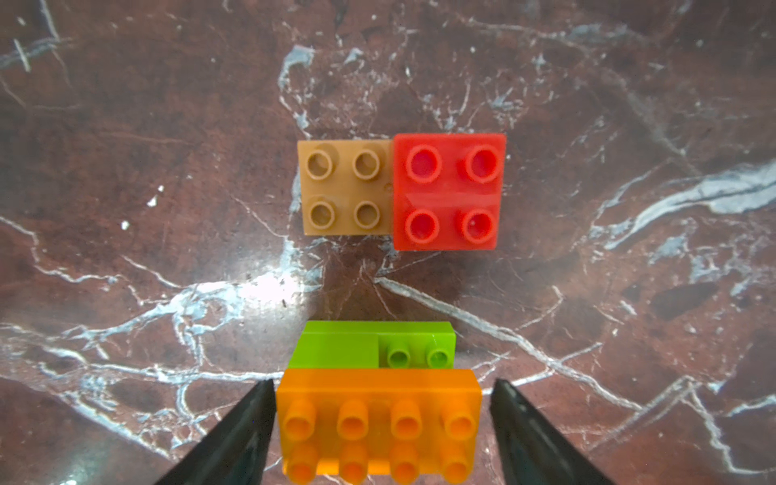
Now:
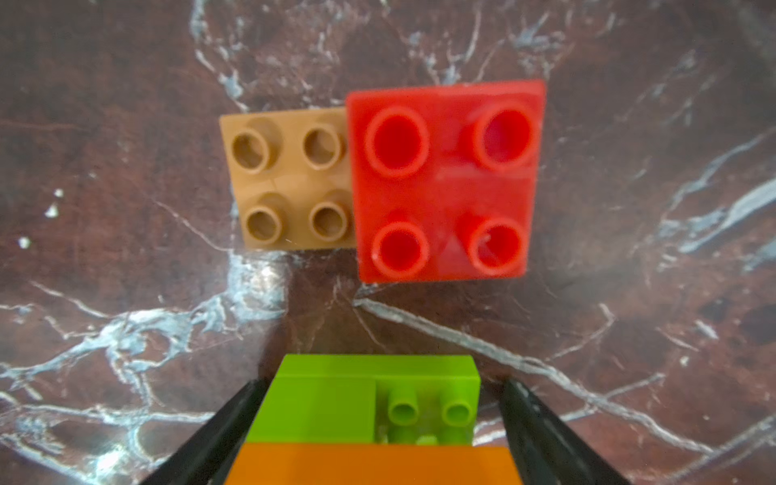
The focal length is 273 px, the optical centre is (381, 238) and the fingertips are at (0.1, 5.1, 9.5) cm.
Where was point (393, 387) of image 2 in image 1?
[392, 341]
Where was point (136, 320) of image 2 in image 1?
[202, 290]
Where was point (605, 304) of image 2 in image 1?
[556, 286]
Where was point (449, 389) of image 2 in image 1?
[433, 342]
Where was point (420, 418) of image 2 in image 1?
[411, 362]
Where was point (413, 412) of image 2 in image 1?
[406, 358]
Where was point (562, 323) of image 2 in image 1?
[526, 301]
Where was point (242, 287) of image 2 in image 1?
[290, 265]
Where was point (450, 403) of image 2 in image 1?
[433, 351]
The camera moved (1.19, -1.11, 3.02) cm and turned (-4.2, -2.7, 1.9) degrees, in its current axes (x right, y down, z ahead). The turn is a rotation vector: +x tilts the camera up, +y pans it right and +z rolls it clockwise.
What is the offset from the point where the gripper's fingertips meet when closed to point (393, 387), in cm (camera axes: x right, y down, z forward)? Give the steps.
In image 1: (392, 341)
Lens distortion: small
Without the rotation = (392, 341) rotated by (4.2, 2.7, -1.9) degrees = (408, 318)
Shift in y = 318 - 387 = -69 px
Pixels from centre = 318 - 238 = 80 px
Depth = (focal length * move down - pixels from centre * move ahead) / shift = (273 * (-1.11) - 80 * 3.02) / (-69) = (-303.03 - 241.6) / (-69) = -544.63 / (-69) = 7.9 cm
Right of the camera ~ 0.4 cm
Down from the camera ~ 4.0 cm
Offset = (right, down, depth) - fingertips = (0.4, 4.0, 7.9) - (0.1, 5.1, 9.5) = (0.3, -1.1, -1.6) cm
Would closing now pinch that exact spot? maybe
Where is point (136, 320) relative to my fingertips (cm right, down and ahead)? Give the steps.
In image 1: (202, 290)
Lens distortion: small
Without the rotation = (202, 290) rotated by (4.2, 2.7, -1.9) degrees = (223, 274)
Shift in x = 223 - 136 = 87 px
Pixels from centre = 223 - 381 = -158 px
Depth = (focal length * move right - pixels from centre * move ahead) / shift = (273 * 1.19 - (-158) * 3.02) / 87 = (324.87 - (-477.16)) / 87 = 802.03 / 87 = 9.2 cm
Right of the camera ~ -8.3 cm
Down from the camera ~ 2.6 cm
Offset = (right, down, depth) - fingertips = (-8.3, 2.6, 9.2) - (0.1, 5.1, 9.5) = (-8.4, -2.5, -0.3) cm
Would closing now pinch that exact spot? no
